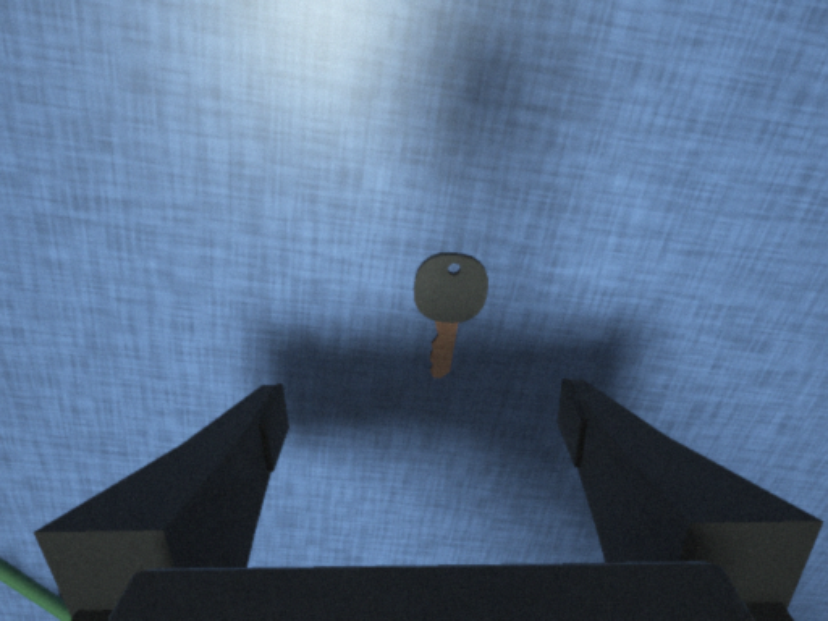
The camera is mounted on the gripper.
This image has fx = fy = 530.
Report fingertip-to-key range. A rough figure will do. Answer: 34 millimeters
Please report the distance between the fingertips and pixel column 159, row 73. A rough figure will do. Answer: 116 millimeters
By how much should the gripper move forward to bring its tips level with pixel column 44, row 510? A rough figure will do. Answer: 25 millimeters
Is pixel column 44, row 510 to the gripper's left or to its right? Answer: left
